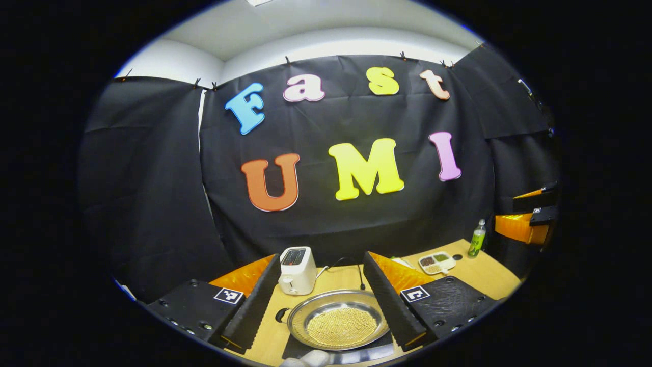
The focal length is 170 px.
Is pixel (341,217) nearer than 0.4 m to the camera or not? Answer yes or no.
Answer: no
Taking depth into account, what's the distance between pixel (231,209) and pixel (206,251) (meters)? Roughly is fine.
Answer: about 0.30 m
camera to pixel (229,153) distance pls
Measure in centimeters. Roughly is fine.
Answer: about 72 cm
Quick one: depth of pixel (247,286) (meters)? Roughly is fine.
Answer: about 0.08 m
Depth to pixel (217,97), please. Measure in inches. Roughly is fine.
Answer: about 28 in
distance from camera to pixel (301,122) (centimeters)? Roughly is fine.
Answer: about 71 cm
